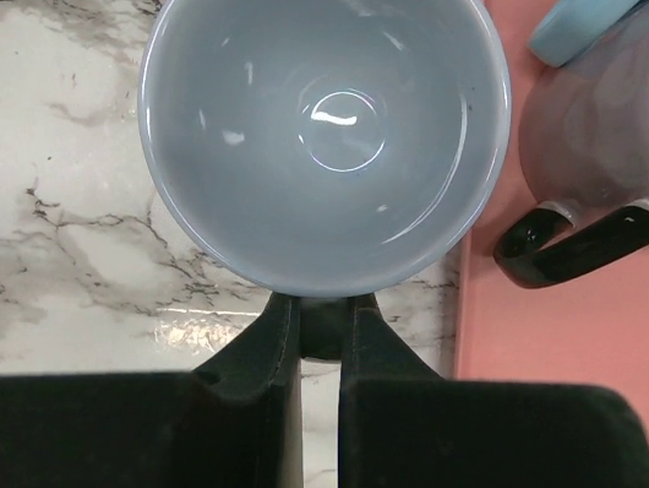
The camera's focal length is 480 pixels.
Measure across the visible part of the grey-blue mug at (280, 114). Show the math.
Real span: about 8.5 cm
Edge pixels: (138, 114), (508, 114)
Span in the image = 508 - 138 = 370 px
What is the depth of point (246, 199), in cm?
13.0
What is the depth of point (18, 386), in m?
0.03
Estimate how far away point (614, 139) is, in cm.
13.5
